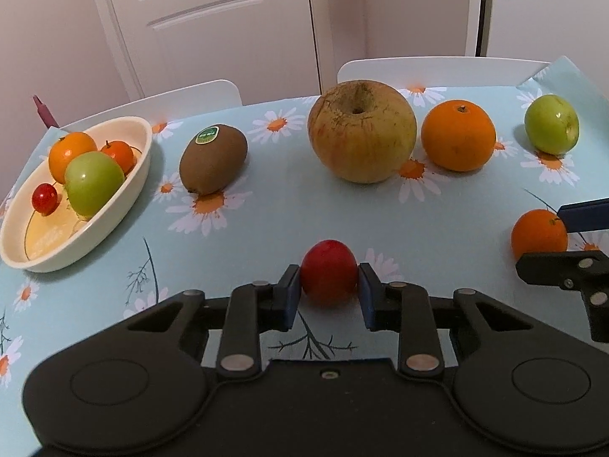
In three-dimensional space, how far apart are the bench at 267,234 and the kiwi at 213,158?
6.9 cm
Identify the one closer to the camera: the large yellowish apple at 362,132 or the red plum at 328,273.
The red plum
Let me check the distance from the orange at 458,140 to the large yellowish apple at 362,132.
7.2 cm
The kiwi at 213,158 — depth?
21.4 cm
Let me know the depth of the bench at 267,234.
19.9 cm
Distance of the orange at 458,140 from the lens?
20.1 cm
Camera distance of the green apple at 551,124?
20.7 cm
